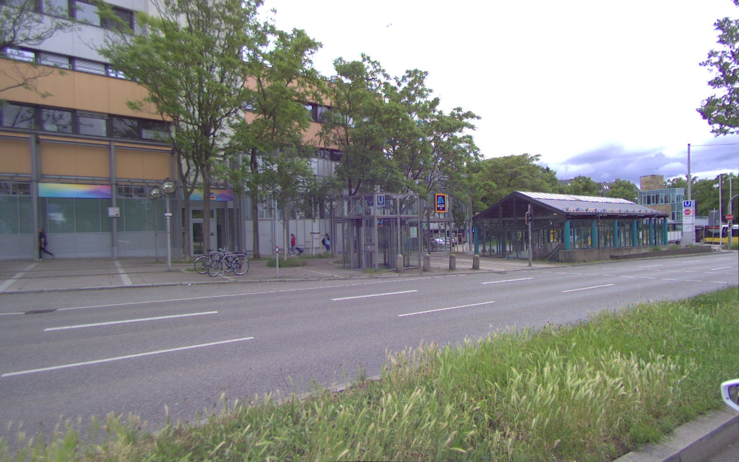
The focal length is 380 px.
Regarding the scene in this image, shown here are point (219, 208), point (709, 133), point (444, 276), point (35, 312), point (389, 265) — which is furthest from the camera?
point (219, 208)

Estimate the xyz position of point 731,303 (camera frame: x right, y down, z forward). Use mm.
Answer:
(5816, 1077, 6131)

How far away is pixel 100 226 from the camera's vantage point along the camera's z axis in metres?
23.1

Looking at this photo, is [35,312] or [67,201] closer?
[35,312]

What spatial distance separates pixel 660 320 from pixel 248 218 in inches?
1045

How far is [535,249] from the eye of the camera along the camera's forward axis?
84.3ft

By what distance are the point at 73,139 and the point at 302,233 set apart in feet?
49.9

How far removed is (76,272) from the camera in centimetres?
1527

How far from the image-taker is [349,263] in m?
18.5

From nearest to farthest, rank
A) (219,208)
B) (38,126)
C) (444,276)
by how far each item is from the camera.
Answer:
(444,276), (38,126), (219,208)

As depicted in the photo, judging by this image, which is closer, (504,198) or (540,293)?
(540,293)

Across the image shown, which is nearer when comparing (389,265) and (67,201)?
(389,265)

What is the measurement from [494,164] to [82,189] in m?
34.1

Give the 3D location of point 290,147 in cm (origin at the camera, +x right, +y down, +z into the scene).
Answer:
(-381, -383, 1753)

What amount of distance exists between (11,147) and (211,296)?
18.9 meters

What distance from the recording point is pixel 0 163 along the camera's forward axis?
20.4 meters

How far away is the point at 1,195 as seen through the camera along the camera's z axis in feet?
67.4

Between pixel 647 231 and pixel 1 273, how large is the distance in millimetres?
41443

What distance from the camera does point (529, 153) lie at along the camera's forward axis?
3845 cm

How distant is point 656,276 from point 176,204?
80.0 feet

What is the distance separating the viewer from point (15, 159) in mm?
20749

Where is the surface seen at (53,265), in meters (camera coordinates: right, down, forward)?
(-14.52, 1.40, 17.26)

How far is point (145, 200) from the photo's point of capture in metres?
24.5
